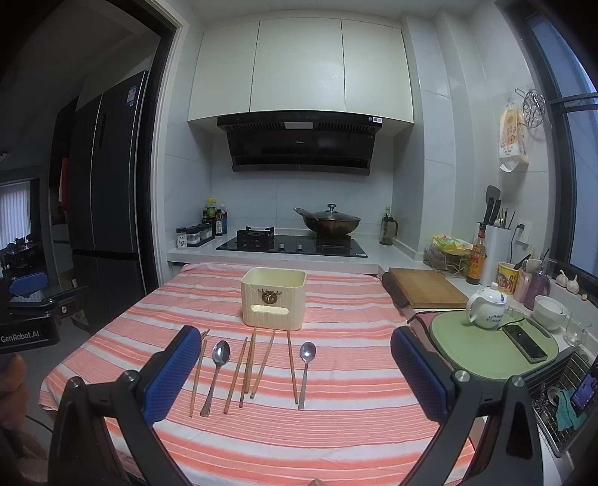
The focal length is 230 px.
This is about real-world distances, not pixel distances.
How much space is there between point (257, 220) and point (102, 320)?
139.3 cm

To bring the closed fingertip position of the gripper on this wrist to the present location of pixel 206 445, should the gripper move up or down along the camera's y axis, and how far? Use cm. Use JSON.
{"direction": "down", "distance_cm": 24.1}

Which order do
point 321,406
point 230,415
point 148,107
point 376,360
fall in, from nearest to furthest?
1. point 230,415
2. point 321,406
3. point 376,360
4. point 148,107

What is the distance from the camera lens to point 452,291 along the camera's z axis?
0.62 m

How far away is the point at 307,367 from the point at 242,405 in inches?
6.42

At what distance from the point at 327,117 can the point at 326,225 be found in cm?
56.9

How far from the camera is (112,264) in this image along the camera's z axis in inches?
40.64

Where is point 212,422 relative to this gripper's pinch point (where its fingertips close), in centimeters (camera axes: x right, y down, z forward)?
(-13.4, 22.8, 15.3)

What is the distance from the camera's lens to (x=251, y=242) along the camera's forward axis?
1238mm

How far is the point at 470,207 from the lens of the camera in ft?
2.63

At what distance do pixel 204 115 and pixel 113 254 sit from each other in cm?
95.0

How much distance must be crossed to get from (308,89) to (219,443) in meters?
1.37

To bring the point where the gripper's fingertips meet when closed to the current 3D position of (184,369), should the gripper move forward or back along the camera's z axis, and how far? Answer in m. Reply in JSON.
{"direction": "back", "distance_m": 0.040}

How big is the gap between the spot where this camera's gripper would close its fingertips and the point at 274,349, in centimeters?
40.6

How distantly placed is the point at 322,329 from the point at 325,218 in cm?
65.4

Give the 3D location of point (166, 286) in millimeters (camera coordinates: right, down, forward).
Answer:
(-499, 108, 784)

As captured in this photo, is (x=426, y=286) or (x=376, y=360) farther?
(x=426, y=286)

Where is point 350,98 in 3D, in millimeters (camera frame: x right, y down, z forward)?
(283, -828, 952)

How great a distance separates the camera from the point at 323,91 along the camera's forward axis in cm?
95.4

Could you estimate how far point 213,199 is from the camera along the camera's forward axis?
4.723ft

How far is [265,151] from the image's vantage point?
1.27m

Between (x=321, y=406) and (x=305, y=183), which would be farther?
(x=305, y=183)

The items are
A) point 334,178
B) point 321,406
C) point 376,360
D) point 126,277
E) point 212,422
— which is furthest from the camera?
point 334,178

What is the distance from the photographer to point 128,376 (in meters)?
0.06

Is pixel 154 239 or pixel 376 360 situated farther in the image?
pixel 154 239

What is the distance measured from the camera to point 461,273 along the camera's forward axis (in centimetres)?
79.5

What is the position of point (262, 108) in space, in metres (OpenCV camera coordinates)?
(-0.170, -0.777, 1.005)
